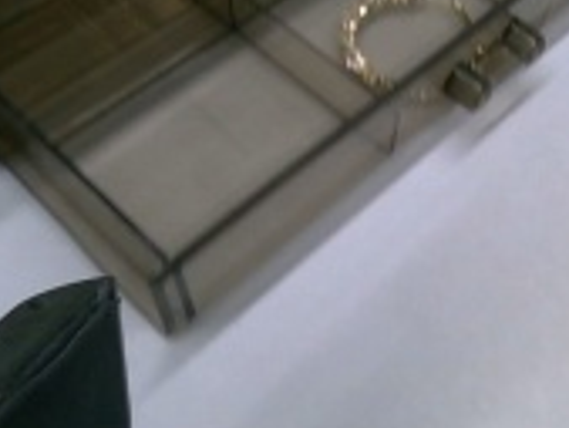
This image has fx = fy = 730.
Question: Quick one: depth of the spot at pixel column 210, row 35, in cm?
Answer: Around 23.2 cm

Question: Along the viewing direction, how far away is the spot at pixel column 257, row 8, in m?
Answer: Around 0.238 m

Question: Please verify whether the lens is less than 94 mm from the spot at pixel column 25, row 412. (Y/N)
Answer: Y

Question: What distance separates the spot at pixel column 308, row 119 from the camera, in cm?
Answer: Around 21.3 cm

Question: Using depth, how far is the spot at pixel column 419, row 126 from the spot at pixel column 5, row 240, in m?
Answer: Around 0.114 m

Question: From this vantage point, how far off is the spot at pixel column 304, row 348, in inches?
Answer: Around 6.9 in

